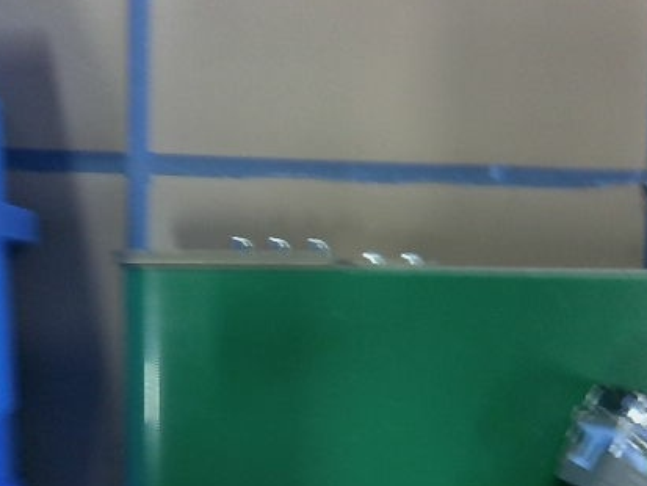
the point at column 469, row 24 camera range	37.6 cm
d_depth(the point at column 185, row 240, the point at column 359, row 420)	6.3 cm
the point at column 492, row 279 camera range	29.2 cm
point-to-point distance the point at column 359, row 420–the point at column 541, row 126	18.6 cm
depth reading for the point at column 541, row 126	37.9 cm
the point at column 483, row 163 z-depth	37.4 cm
